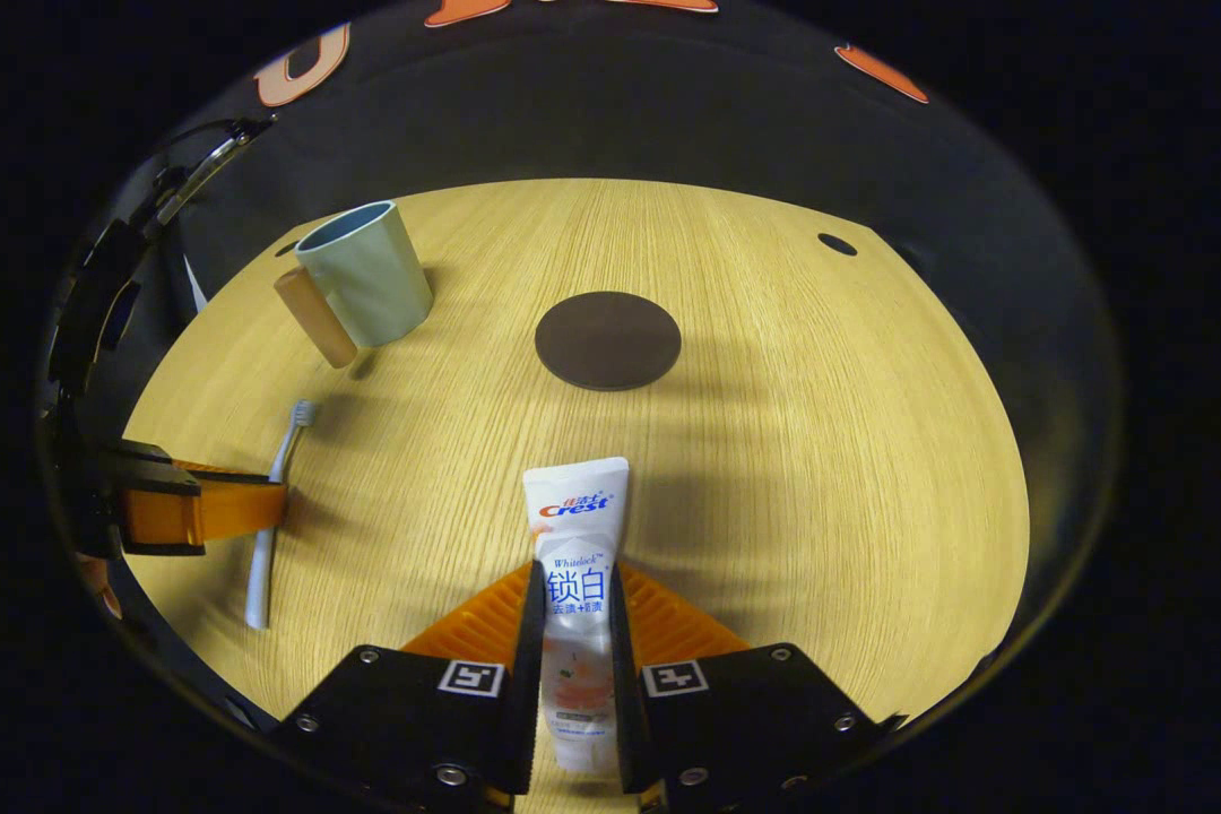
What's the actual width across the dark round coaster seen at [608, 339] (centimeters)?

Maybe 8.5 cm.

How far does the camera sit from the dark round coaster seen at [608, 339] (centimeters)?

About 20.3 cm.

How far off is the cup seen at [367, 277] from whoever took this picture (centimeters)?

Its depth is about 17.6 cm.

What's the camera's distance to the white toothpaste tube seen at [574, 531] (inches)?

I'd say 5.5 in.

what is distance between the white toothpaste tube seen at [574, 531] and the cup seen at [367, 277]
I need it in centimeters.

Best guess: 19.6 cm.

